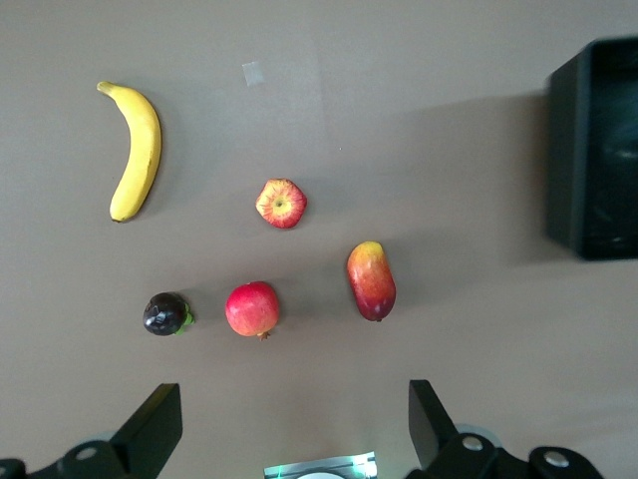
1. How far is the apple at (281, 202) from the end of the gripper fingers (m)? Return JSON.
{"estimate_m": 0.377}
